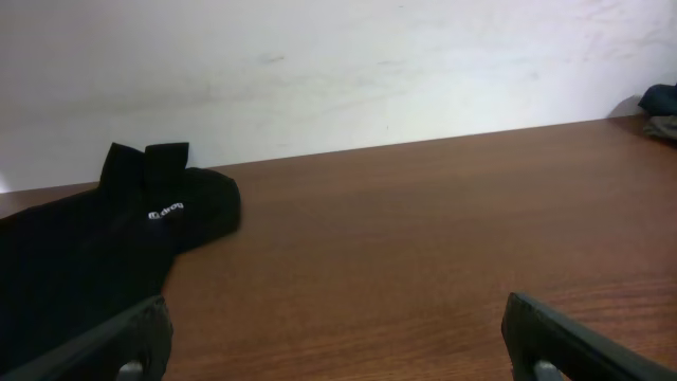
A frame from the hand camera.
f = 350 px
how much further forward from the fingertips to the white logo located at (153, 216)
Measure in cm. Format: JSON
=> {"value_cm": 31.9}
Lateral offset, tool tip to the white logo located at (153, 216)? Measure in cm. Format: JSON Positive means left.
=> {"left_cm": 24.4}
